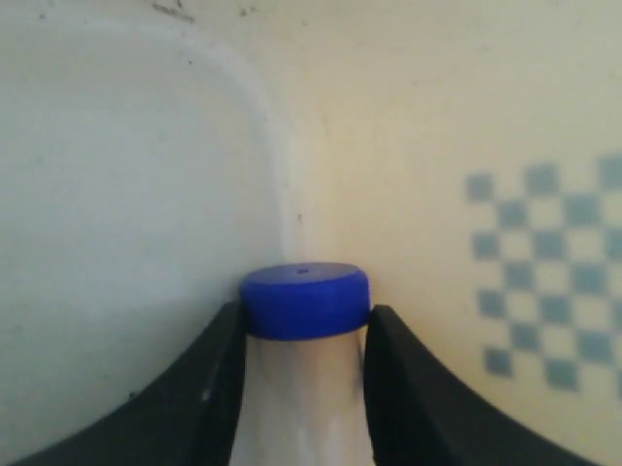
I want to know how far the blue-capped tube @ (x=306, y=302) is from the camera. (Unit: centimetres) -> around 10.5 cm
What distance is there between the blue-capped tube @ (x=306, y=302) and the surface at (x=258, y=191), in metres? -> around 0.040 m
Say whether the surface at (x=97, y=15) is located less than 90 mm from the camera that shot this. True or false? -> false
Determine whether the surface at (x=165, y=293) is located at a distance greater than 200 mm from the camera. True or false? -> false
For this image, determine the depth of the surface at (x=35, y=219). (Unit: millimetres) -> around 106 mm
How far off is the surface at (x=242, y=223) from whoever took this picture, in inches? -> around 5.1 in
